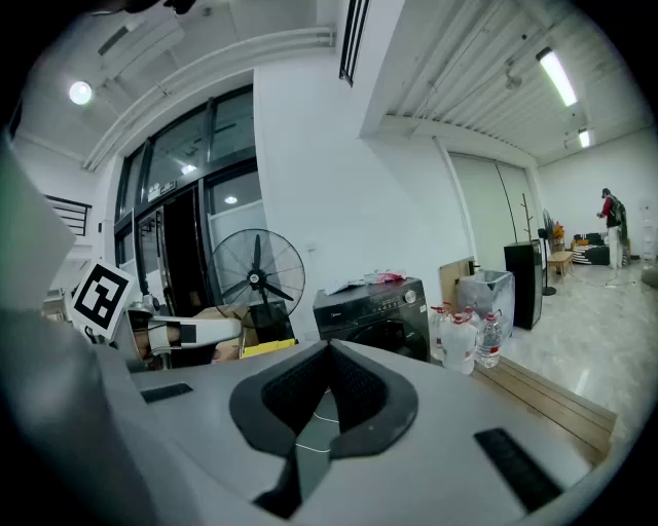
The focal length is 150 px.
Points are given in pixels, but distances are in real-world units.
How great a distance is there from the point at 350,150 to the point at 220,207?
1754 mm

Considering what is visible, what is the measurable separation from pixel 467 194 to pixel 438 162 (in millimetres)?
663

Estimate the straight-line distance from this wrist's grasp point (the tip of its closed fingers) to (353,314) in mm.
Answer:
647

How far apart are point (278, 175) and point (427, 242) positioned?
1721mm

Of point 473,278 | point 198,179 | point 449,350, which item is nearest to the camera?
point 449,350

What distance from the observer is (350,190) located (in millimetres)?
1456

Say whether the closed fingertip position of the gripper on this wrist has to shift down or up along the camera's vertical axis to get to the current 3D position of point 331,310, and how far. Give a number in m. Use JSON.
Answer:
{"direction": "down", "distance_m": 0.170}

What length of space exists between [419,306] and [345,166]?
1459mm

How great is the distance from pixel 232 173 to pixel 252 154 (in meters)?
0.362

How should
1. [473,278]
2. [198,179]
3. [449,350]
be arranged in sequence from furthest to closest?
[198,179] > [473,278] > [449,350]

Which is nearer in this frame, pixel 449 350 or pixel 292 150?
pixel 449 350

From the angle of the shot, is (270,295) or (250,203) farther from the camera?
(250,203)

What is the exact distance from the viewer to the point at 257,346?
1059 mm

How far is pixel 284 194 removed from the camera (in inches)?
56.11

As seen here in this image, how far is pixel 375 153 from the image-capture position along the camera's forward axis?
146.7cm

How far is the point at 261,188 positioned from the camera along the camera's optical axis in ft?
4.572

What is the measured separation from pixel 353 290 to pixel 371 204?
97.7 centimetres

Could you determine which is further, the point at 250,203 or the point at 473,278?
the point at 250,203

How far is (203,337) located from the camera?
0.125m

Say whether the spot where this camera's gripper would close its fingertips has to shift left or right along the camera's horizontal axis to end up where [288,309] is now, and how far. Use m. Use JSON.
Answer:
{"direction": "left", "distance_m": 0.324}

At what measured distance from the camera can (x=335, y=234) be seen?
1.456 metres

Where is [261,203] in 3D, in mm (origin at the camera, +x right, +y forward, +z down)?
(-828, 1740, -736)

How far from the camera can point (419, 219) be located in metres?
1.497

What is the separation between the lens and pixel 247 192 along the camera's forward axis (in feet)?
5.751

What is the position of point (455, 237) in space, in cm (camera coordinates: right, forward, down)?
(149.7, 152.6, -31.1)

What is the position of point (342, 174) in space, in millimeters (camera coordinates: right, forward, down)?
(138, 1451, -919)

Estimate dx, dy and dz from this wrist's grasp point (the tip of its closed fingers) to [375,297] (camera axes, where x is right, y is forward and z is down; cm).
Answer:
(22.8, 60.9, 10.7)
